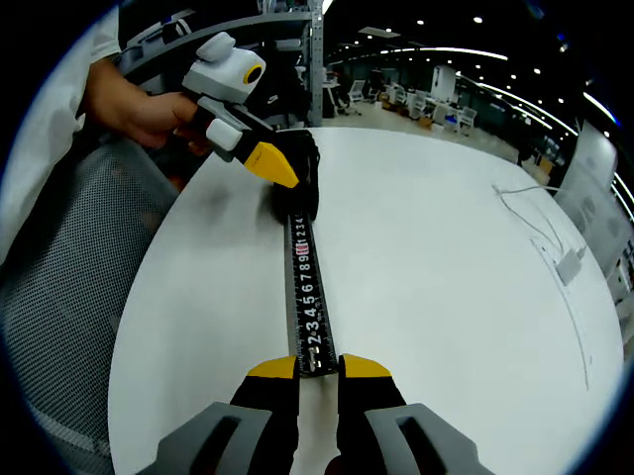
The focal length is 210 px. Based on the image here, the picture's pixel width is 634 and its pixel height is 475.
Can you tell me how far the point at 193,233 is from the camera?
21.5 cm

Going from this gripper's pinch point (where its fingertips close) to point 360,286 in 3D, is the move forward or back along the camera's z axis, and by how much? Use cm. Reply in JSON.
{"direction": "forward", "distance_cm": 4.1}

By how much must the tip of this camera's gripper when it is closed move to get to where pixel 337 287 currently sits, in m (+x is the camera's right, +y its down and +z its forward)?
(0.010, -0.033, 0.039)

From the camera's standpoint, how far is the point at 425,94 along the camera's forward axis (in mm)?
2744

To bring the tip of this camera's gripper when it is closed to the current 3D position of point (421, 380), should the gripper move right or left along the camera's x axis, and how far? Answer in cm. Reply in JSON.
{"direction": "right", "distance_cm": 6.8}

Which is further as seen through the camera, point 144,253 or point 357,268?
point 144,253

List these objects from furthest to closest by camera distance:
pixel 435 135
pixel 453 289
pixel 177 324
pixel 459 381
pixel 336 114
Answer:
pixel 336 114, pixel 435 135, pixel 453 289, pixel 177 324, pixel 459 381

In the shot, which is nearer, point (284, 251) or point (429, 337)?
point (429, 337)

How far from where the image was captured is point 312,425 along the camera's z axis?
0.320 feet

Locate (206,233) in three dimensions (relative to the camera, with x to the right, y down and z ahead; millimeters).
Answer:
(-128, -20, 213)

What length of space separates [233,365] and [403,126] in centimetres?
380.7

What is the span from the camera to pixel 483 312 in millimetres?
146

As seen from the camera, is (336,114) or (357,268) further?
(336,114)

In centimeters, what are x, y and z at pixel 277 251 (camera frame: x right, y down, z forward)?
(-3.8, 0.1, 18.9)

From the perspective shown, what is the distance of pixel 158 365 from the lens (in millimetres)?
109

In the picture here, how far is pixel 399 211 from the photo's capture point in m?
0.231

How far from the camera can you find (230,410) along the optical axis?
5.1 centimetres

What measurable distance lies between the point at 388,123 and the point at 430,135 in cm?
73.0

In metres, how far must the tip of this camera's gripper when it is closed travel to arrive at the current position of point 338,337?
0.016

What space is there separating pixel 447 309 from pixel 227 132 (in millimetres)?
248

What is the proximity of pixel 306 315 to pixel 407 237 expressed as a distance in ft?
0.449

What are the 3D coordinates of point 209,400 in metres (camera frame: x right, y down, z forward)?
(-0.075, 0.102, 0.101)

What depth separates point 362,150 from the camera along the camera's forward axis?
1.120 feet

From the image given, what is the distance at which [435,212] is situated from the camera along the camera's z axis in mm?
235

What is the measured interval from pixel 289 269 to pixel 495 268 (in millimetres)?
228

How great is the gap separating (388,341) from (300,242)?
4.18 inches

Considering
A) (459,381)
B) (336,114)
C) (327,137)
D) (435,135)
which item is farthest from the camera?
(336,114)
